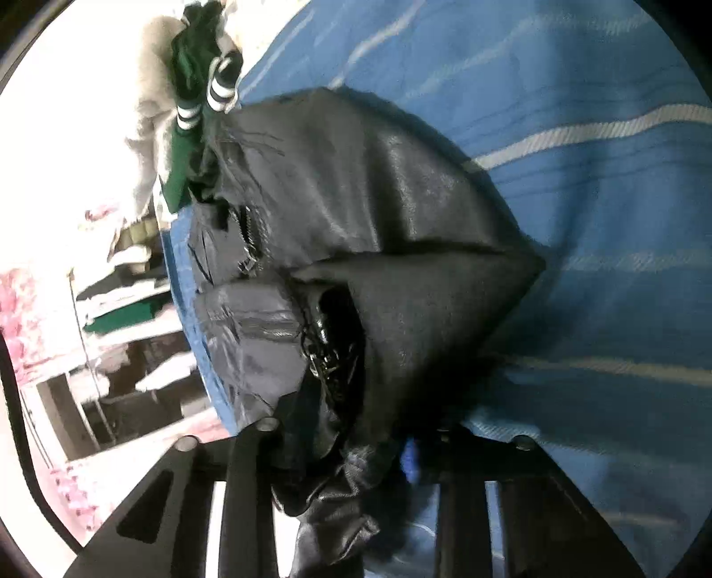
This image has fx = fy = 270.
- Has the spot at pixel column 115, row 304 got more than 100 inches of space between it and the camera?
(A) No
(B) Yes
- (A)
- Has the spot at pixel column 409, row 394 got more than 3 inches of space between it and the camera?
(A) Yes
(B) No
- (A)
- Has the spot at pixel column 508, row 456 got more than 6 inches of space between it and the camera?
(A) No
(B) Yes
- (A)
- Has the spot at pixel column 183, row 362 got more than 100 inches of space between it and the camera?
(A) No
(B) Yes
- (A)
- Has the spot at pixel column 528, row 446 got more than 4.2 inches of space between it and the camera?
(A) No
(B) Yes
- (A)
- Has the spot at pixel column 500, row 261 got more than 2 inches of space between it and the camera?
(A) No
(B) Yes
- (B)
